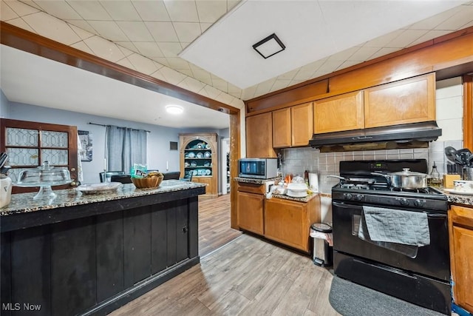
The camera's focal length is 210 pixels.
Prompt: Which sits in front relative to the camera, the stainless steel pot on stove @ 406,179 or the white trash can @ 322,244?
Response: the stainless steel pot on stove

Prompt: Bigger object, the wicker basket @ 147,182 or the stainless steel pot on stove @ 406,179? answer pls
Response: the stainless steel pot on stove

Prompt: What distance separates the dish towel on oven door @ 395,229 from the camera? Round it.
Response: 1.4 meters

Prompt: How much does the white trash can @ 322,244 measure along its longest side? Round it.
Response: 0.4 meters

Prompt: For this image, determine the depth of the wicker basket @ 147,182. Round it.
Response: 1.6 meters

